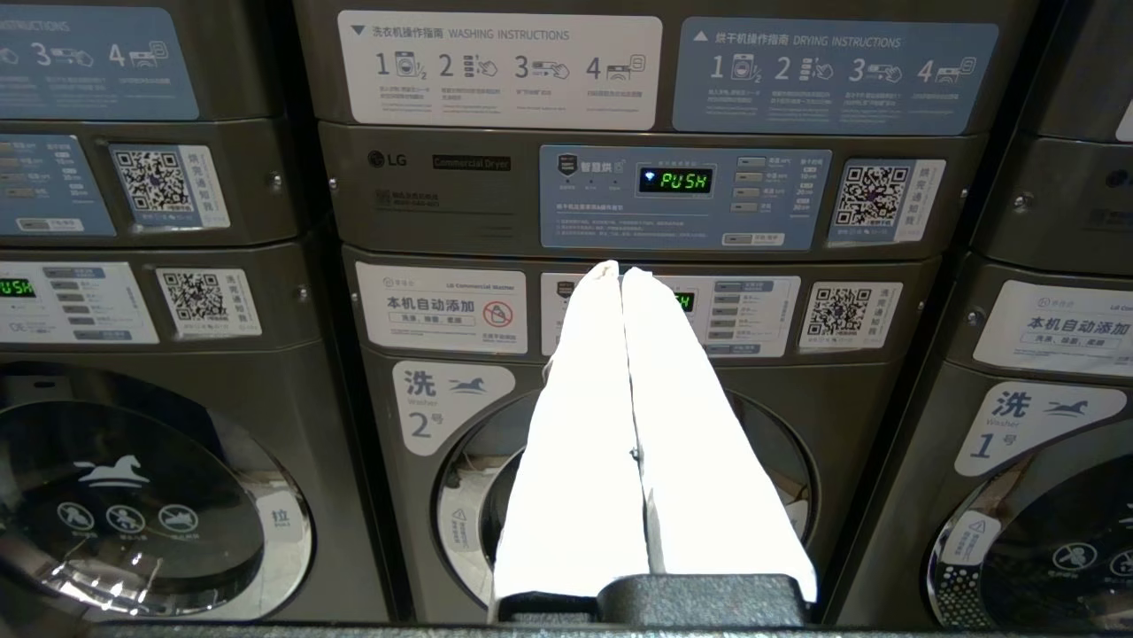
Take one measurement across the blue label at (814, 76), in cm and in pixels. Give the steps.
Physical size: about 27.9 cm
Edge pixels: (677, 73), (981, 81)
Apparent size = sqrt((981 - 677)^2 + (81 - 73)^2) = 304 px
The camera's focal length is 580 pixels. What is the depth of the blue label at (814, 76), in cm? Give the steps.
Distance from the camera = focal length * physical size / apparent size = 580 * 27.9 / 304 = 53.2 cm
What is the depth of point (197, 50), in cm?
52.6
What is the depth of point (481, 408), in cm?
71.0
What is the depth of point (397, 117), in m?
0.54
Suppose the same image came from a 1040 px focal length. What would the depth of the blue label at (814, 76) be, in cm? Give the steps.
Distance from the camera = focal length * physical size / apparent size = 1040 * 27.9 / 304 = 95.4 cm
